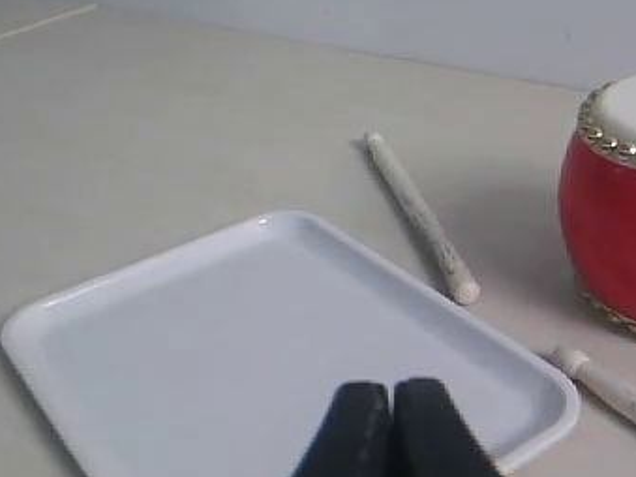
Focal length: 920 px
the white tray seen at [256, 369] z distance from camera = 46.7 centimetres.
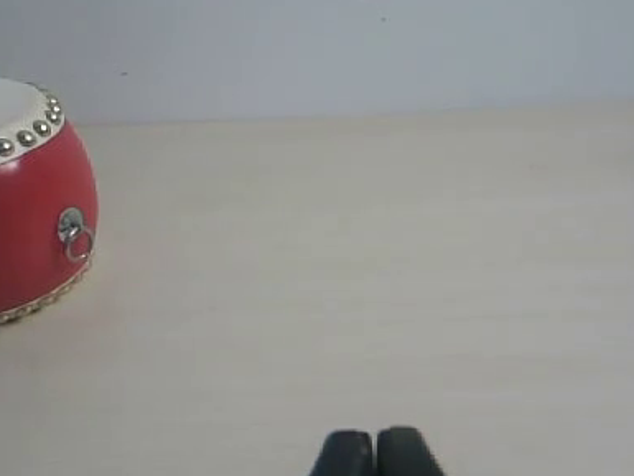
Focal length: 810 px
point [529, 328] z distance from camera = 42.9 centimetres.
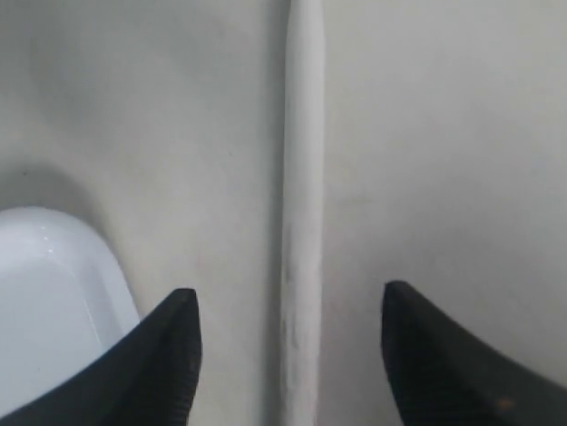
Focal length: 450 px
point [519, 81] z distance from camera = 18.2 centimetres.
